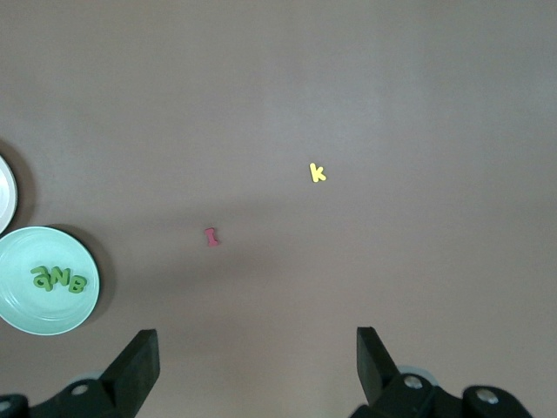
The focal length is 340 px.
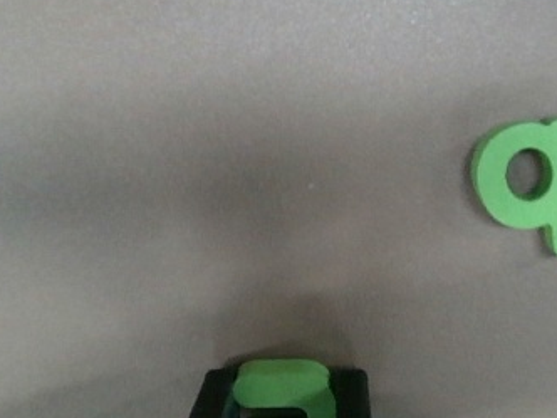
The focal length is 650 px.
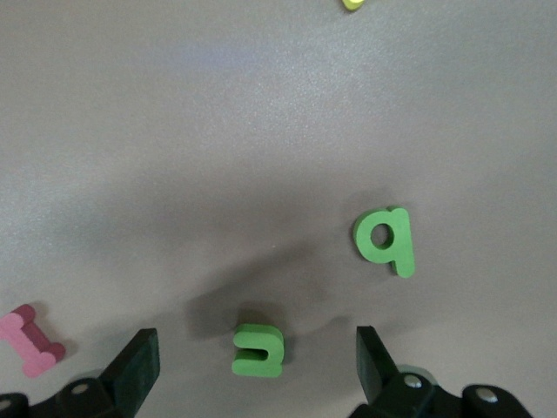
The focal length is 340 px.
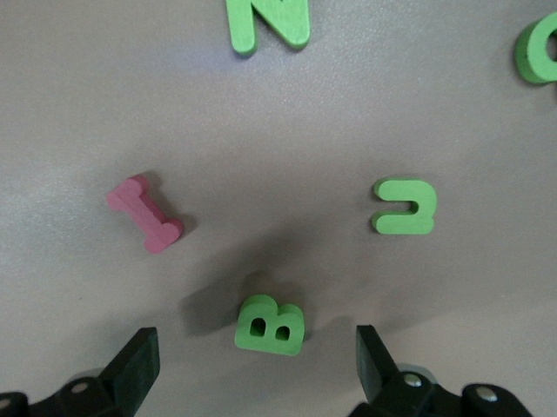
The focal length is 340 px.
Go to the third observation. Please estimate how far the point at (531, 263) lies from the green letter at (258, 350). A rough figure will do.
about 137 millimetres

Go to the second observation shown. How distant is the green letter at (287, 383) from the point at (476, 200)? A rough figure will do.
about 60 millimetres

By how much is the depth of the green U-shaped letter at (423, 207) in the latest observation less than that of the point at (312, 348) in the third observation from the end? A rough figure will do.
22 millimetres

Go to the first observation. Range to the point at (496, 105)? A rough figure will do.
about 579 millimetres

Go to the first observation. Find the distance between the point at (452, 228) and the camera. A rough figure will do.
about 609 millimetres

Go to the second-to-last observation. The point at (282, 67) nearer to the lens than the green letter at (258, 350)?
yep

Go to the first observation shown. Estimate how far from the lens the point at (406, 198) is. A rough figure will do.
about 600 millimetres

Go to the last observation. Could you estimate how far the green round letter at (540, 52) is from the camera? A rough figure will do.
about 122 millimetres

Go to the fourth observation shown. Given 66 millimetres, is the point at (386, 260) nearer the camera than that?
nope

